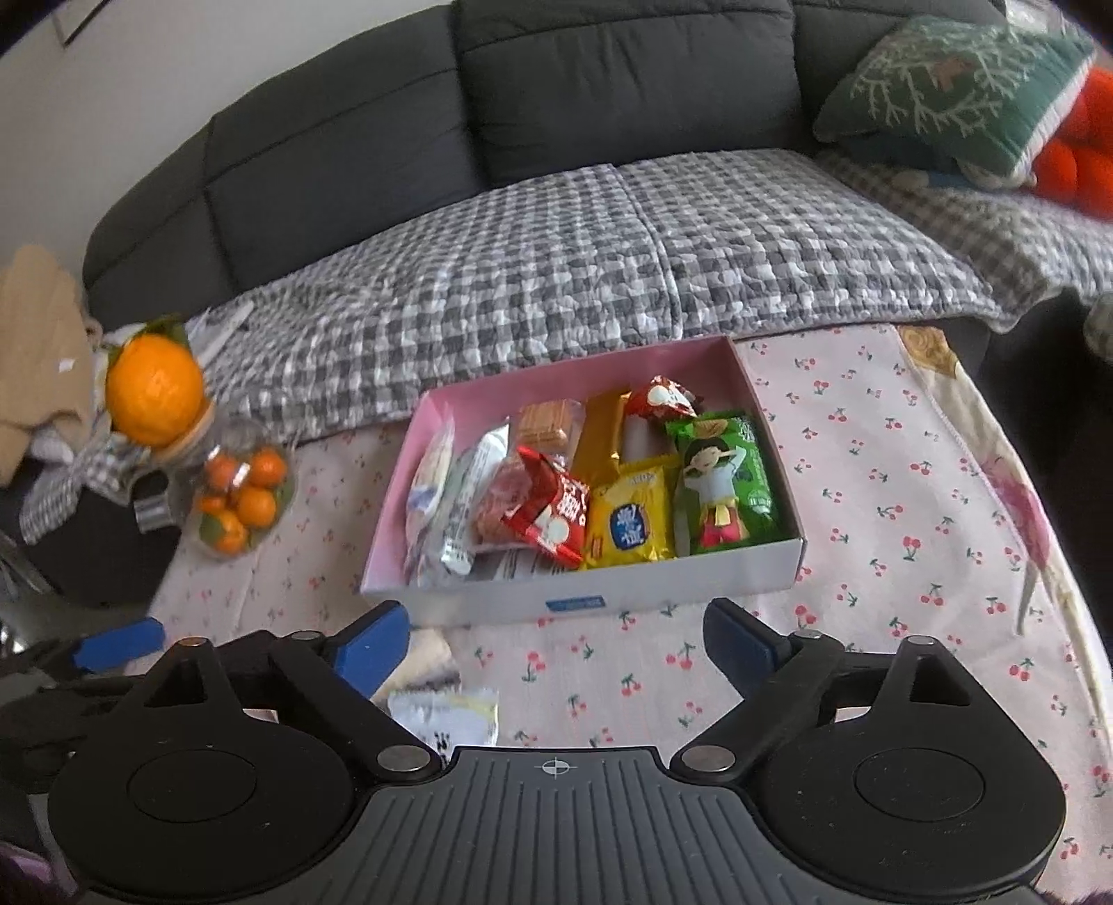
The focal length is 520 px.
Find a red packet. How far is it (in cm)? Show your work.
Position in the image: (662, 400)
Edge pixels: (631, 393), (692, 403)
Size in pixels = sqrt((692 - 631)**2 + (403 - 393)**2) = 62 px
True size ~ 4.3 cm
Distance = focal length * true size / size in pixels = 520 * 4.3 / 62 = 36.1 cm
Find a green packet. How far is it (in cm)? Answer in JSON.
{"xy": [724, 491], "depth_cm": 26.7}
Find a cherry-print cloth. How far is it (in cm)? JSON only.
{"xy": [929, 535], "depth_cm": 25.5}
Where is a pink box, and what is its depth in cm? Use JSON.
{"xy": [709, 365], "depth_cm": 38.0}
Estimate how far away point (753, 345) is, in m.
0.39
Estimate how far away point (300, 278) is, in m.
0.79
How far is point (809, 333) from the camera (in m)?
0.39
